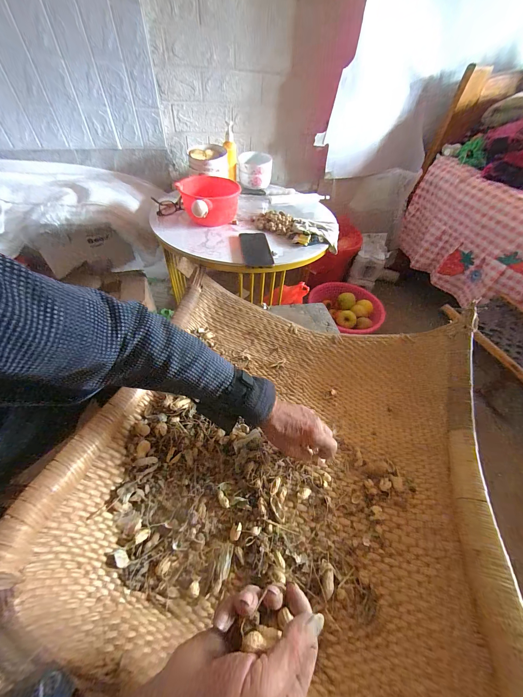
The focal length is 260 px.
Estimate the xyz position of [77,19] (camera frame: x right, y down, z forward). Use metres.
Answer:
(-0.455, -0.813, 0.631)

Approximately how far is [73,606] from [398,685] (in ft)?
1.22

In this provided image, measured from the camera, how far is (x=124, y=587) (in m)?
0.33

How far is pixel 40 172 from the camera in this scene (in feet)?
2.86

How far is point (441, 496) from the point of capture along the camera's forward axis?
413mm

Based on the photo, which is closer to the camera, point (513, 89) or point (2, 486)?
point (2, 486)

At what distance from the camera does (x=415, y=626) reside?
318mm

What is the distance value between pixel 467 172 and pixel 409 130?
11.10 inches

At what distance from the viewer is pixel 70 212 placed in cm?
75.1

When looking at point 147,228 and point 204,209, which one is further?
point 147,228

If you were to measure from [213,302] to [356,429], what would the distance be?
1.448ft

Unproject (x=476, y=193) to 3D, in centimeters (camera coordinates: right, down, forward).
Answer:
(81.8, -58.9, 97.1)

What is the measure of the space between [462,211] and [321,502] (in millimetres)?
1206

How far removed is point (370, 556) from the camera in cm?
37.8

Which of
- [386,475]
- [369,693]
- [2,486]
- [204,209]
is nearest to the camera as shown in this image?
[369,693]

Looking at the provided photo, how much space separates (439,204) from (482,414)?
87.0 cm

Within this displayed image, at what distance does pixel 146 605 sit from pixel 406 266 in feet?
4.93

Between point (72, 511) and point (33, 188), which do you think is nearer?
point (72, 511)

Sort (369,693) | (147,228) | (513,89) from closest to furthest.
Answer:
(369,693) < (147,228) < (513,89)

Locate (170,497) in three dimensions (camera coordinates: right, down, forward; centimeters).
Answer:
(-14.5, 23.6, 40.5)

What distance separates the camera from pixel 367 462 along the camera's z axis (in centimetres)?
46.0

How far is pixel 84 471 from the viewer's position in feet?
1.19

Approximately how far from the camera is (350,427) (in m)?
0.51
